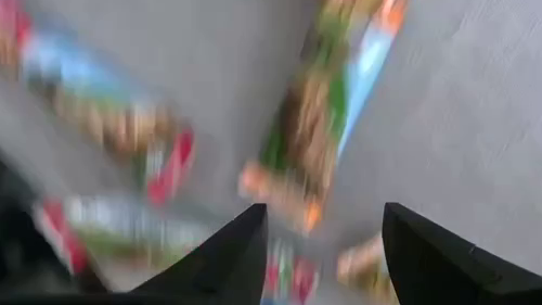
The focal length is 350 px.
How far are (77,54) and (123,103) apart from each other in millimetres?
32

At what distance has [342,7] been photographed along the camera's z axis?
0.14 m

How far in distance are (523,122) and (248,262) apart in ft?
0.46

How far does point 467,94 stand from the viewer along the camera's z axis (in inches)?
5.94

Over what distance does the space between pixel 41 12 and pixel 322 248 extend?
185mm

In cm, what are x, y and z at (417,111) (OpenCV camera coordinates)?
(6.7, -1.9, 15.6)

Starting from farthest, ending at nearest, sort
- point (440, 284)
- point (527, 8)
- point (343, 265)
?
1. point (343, 265)
2. point (527, 8)
3. point (440, 284)

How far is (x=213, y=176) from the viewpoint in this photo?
7.18 inches

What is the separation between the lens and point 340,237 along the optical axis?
6.90 inches

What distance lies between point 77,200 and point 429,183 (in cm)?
18.7

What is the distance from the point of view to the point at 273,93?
168 mm

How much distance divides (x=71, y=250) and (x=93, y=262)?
0.045 ft

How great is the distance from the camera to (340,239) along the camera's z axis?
0.17 m

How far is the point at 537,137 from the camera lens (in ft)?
0.49

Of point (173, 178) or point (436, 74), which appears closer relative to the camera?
point (436, 74)

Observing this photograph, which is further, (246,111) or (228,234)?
(246,111)

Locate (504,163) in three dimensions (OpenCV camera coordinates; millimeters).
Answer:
(106, 5, 154)

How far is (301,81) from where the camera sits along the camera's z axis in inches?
5.88

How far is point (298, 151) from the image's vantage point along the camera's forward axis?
15.5 centimetres

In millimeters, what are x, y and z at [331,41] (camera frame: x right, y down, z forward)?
(25, -45, 144)

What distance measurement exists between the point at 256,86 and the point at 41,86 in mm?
101

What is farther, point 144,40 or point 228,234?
point 144,40

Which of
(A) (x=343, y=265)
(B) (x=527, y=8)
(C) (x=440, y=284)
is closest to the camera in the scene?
(C) (x=440, y=284)
